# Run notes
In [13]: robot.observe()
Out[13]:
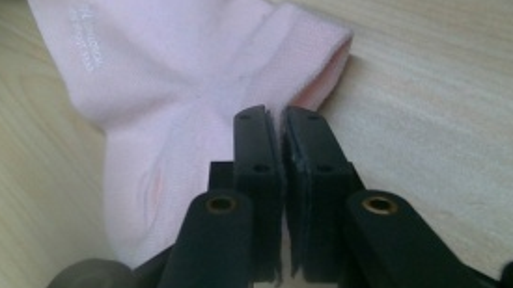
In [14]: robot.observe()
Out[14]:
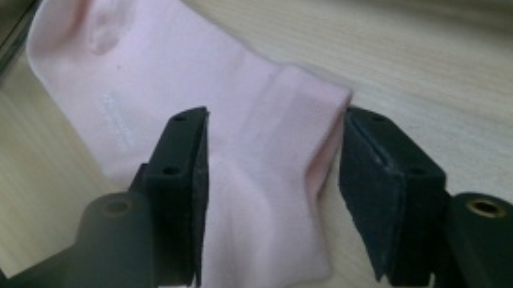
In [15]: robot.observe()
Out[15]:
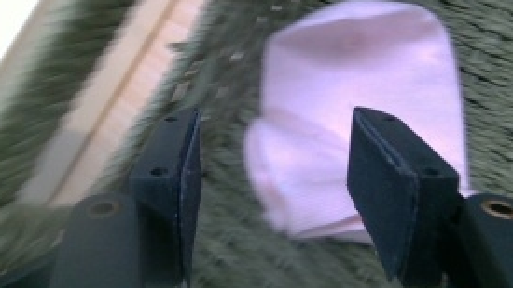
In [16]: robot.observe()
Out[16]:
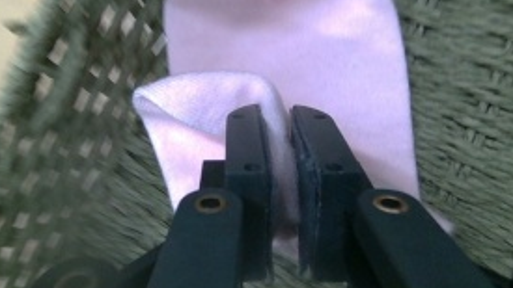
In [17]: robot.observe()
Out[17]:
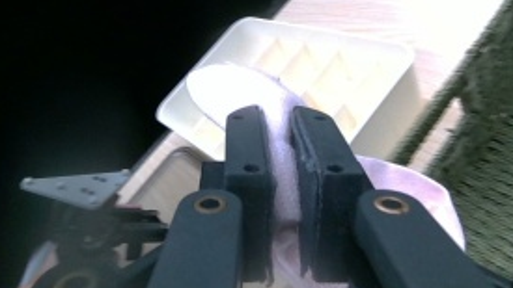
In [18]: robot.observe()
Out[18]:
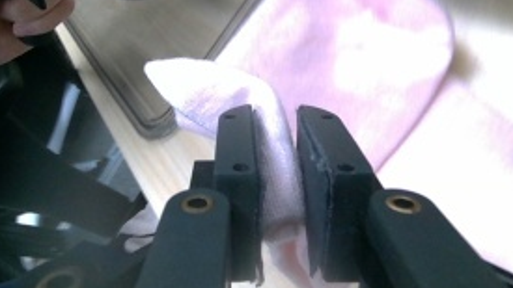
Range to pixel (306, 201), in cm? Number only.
8.9
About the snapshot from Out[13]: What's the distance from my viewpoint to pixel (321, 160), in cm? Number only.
7.7
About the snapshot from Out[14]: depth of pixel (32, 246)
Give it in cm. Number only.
18.3
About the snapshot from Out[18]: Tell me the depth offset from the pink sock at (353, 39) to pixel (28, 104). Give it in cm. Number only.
115.5
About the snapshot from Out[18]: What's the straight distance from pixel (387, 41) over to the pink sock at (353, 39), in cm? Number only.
1.4
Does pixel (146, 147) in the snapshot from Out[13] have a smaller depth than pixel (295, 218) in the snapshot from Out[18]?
No
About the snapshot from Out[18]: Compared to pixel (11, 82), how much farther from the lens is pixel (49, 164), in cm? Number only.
9.4
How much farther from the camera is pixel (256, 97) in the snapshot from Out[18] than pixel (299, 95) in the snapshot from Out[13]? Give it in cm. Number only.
2.0
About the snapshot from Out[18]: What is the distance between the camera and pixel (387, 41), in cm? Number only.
17.4
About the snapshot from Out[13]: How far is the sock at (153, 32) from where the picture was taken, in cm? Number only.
14.5
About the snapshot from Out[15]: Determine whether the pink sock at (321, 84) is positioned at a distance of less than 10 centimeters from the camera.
No
